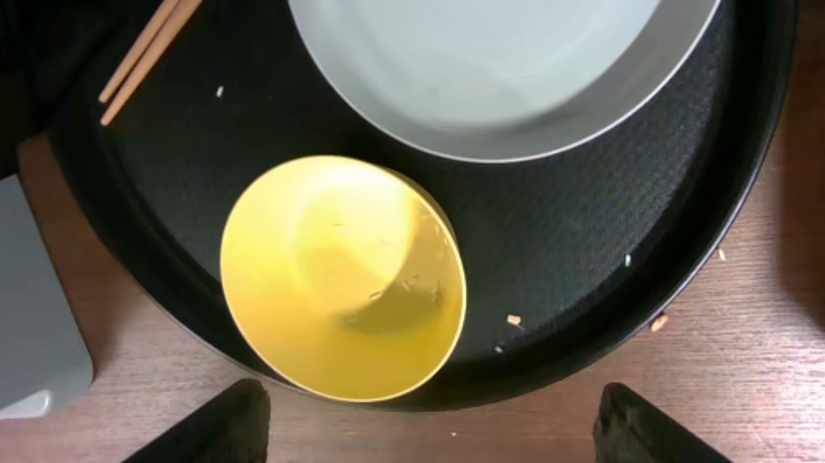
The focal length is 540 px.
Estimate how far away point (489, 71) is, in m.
0.249
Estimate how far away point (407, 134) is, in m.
0.250
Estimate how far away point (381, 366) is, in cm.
27.3
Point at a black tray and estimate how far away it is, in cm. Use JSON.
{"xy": [639, 195], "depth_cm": 25.1}
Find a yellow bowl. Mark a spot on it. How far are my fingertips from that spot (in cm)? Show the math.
Where the fingertips would meet: at (427, 408), depth: about 9.5 cm
Yellow bowl: at (343, 279), depth: about 29.0 cm
Forward = object depth - fingertip depth = 29.0 - 9.5 = 19.5 cm
Right of the fingertips: about -4.6 cm
Down from the fingertips: about 0.1 cm
Total distance = sqrt(forward^2 + right^2 + down^2) = sqrt(19.5^2 + (-4.6)^2 + 0.1^2) = 20.0 cm
